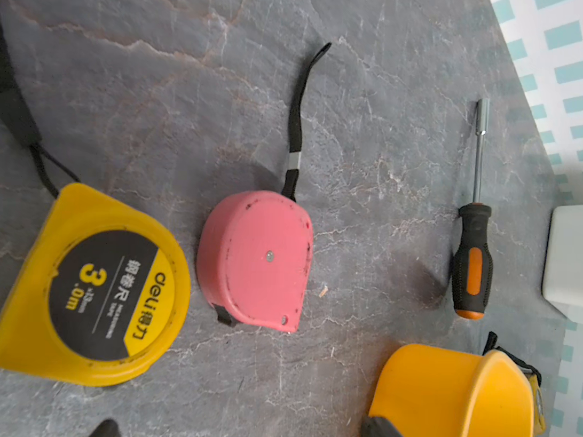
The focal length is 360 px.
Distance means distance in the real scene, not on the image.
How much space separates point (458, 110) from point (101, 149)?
329 millimetres

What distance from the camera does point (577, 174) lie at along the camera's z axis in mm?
671

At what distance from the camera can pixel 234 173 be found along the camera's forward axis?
17.4 centimetres

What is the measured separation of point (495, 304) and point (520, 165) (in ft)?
0.56

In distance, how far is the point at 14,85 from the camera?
0.338 feet

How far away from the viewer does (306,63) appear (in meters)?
0.21

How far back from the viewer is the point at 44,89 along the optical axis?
0.375ft

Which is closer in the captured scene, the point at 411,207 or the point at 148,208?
the point at 148,208

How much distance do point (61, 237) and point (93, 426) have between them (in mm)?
76

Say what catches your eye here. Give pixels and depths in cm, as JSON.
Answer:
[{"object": "screwdriver", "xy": [472, 261], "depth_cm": 34.0}, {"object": "pink tape measure", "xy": [253, 259], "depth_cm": 15.6}]

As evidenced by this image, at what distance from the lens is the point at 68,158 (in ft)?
0.39

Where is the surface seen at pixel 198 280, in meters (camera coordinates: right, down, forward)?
(-0.043, 0.027, 0.159)

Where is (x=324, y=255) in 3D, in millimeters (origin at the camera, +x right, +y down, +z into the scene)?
(19, 22, 226)

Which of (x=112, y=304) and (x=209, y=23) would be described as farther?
(x=209, y=23)

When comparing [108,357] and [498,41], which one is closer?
[108,357]

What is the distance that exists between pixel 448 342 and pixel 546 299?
34.4 centimetres

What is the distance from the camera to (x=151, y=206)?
0.14m

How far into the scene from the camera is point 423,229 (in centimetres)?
31.9
